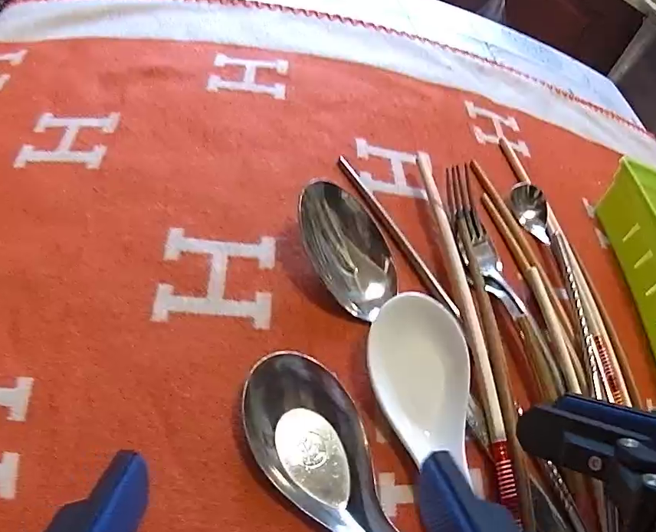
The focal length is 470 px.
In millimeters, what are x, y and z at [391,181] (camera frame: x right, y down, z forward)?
(34, -46, 249)

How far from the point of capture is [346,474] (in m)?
0.151

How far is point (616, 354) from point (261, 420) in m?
0.200

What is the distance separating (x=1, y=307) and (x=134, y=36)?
0.211m

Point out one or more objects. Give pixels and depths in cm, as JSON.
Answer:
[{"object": "large steel spoon", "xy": [347, 251], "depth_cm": 19.2}, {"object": "small steel spoon", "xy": [305, 444], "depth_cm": 15.4}, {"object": "orange cloth", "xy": [68, 321], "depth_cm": 15.9}, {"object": "white ceramic spoon", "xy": [420, 366], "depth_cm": 17.6}]

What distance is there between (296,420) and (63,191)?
146 millimetres

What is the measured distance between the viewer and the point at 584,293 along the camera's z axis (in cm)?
24.2

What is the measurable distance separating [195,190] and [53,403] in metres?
0.114

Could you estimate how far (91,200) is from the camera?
0.193 m

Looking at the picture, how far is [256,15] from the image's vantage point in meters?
0.323

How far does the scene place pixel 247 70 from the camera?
0.902 feet

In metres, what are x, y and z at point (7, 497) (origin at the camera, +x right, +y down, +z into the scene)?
(-0.107, 0.075, 0.117)

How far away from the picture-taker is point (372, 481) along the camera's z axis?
0.152 metres

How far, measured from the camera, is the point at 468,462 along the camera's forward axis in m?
0.172

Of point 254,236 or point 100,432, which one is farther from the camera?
point 254,236

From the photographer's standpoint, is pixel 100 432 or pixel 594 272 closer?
pixel 100 432

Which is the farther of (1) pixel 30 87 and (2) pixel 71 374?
(1) pixel 30 87

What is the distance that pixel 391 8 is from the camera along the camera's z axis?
0.404 meters
